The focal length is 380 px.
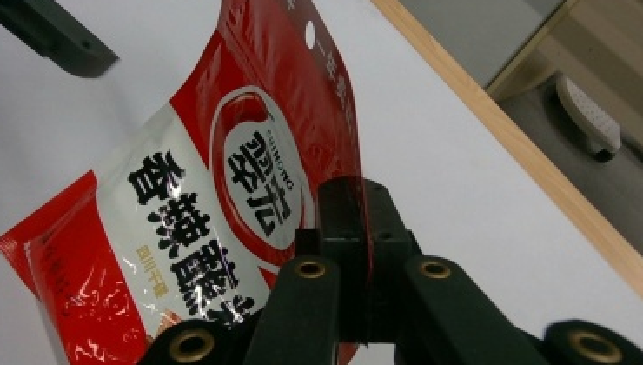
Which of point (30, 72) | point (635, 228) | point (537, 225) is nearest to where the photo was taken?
point (30, 72)

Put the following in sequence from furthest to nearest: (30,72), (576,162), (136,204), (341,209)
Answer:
(576,162) > (30,72) > (136,204) > (341,209)

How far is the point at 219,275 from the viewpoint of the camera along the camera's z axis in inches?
6.70

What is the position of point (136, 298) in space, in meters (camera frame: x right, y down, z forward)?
(-0.087, 0.054, 0.175)

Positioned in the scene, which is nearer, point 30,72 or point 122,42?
point 30,72

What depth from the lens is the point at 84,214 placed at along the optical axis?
0.187m

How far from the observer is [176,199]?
0.602ft

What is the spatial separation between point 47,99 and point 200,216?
0.178 meters

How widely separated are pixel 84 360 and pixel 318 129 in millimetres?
155

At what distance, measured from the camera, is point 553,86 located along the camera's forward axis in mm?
1837

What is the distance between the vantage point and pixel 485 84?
1.455 meters

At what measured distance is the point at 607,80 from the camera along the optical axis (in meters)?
1.169

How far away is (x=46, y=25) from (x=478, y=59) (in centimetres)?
152.9

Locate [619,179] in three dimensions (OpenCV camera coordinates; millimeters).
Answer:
(1238, -11, 1578)

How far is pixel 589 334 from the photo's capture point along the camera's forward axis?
0.188ft

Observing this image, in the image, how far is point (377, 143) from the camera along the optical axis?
34.9 centimetres

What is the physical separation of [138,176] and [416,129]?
0.271m

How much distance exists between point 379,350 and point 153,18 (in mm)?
341

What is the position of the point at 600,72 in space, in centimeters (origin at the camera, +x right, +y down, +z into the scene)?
(86.2, -34.1, 117.3)

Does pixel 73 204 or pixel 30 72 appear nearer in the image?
pixel 73 204

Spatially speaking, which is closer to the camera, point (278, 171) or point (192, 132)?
point (278, 171)

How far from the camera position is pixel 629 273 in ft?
1.284

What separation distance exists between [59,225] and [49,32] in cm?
9.9
